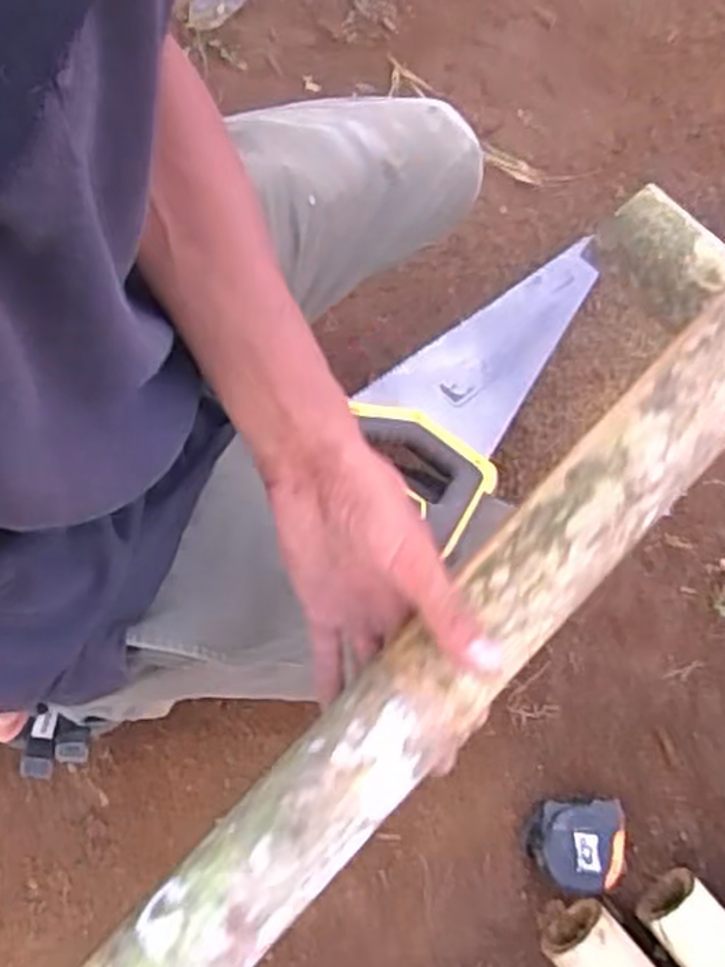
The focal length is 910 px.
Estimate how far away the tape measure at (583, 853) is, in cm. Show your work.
Opposite edges: (527, 845), (625, 845)
Real size ~ 7.8 cm
Apparent size = 625 - 527 = 98 px
Depth = focal length * real size / apparent size = 910 * 7.8 / 98 = 72.4 cm
